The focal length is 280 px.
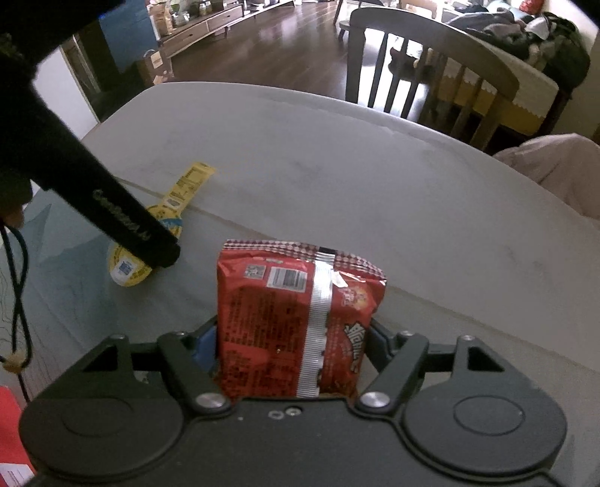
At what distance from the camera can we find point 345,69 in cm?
171.3

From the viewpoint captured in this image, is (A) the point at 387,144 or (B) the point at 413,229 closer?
(B) the point at 413,229

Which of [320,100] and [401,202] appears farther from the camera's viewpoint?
[320,100]

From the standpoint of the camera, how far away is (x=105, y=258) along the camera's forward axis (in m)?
0.204

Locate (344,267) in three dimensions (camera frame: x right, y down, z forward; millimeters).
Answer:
(22, 5, 126)

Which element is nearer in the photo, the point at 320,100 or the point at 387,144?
the point at 387,144

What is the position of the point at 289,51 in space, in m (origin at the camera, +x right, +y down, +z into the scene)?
(-0.055, -1.731, 1.886)

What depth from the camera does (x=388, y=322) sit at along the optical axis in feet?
0.572

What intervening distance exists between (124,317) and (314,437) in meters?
0.191

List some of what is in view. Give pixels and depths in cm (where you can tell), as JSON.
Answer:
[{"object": "pinkish cushion", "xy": [555, 165]}, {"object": "red snack bag", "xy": [296, 322], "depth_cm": 11.3}, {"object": "wooden chair", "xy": [437, 40], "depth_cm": 43.9}]

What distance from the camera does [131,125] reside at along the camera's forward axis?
291 mm

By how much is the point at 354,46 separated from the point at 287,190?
0.646m

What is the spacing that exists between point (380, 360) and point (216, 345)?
7.1 centimetres

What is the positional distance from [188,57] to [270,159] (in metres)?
2.545

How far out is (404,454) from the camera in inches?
1.57

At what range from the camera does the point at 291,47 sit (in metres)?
1.937

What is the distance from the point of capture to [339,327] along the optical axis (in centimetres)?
11.4

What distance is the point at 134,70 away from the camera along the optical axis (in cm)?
140.2
